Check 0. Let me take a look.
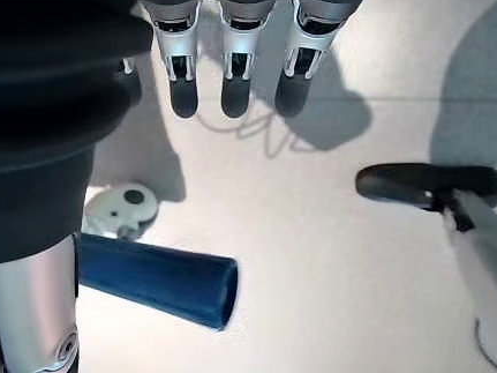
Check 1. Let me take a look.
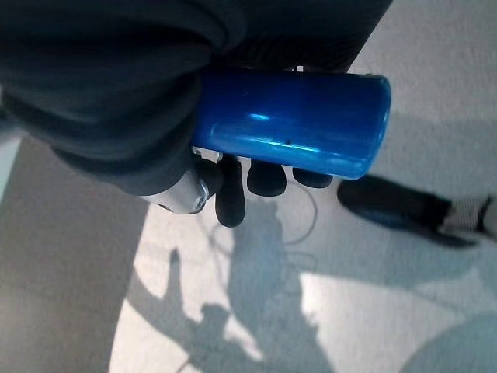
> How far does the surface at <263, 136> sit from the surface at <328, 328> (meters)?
Approximately 0.407 m.
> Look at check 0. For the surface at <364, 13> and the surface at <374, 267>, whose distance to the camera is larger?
The surface at <374, 267>, by depth.
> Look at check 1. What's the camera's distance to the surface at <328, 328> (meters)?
It's 0.394 m away.
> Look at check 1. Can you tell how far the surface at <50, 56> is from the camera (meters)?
The camera is 0.040 m from the surface at <50, 56>.
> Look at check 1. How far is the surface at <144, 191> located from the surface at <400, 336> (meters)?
Best guess: 0.462 m.
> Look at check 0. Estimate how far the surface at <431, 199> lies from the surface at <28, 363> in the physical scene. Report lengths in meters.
It's about 0.595 m.
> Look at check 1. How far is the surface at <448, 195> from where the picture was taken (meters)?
Approximately 0.411 m.
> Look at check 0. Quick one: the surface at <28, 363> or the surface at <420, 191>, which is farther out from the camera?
The surface at <420, 191> is more distant.
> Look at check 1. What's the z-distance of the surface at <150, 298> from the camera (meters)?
About 0.444 m.
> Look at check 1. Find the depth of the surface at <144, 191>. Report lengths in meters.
0.082 m.
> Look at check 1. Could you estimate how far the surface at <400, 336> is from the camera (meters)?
Approximately 0.377 m.
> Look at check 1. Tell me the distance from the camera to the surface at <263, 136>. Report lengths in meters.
Somewhere near 0.085 m.
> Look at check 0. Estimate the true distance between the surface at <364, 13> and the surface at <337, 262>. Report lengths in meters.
It comes to 0.442 m.
